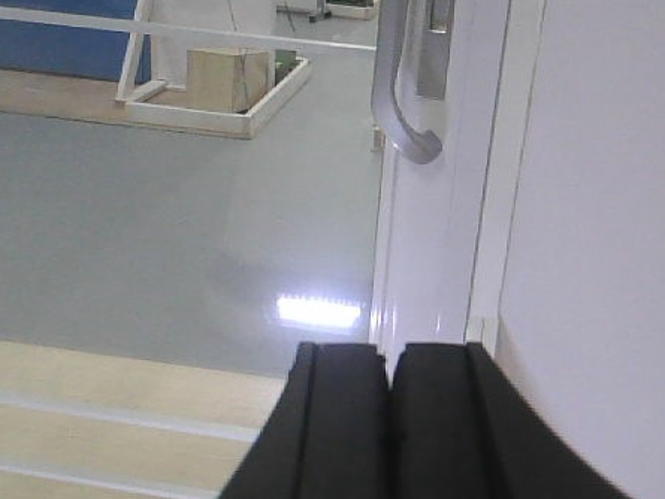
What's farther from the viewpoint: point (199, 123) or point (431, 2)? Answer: point (199, 123)
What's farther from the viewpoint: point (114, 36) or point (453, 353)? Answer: point (114, 36)
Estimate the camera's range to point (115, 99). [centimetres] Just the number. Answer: 76.5
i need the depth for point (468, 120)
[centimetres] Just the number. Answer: 68.8
